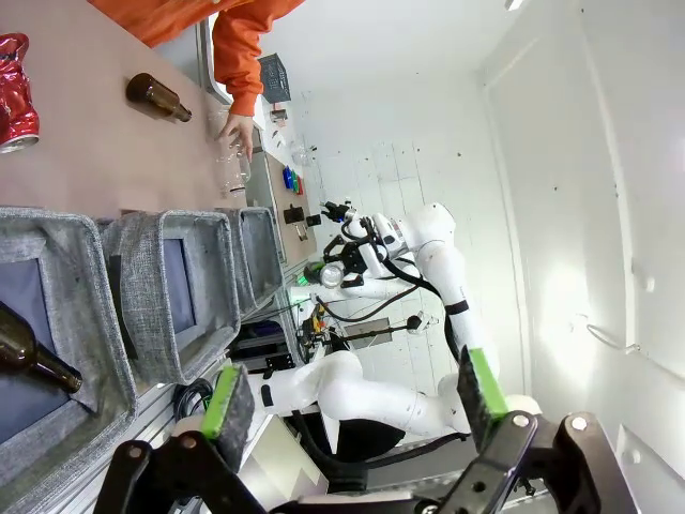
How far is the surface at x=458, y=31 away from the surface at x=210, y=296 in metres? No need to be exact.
2.8

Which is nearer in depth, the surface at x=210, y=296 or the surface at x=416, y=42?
surface at x=210, y=296

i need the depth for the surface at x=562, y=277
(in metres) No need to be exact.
2.7

